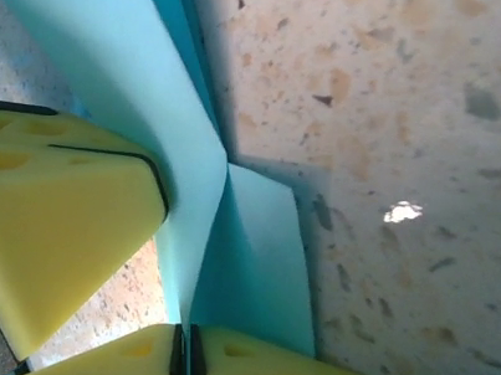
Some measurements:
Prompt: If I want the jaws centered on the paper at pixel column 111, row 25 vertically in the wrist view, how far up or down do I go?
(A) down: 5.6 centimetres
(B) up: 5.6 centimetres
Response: (B) up: 5.6 centimetres

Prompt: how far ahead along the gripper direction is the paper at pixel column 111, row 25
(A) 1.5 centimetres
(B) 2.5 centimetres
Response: (B) 2.5 centimetres

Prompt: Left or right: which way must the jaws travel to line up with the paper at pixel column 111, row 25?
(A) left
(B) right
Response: (A) left

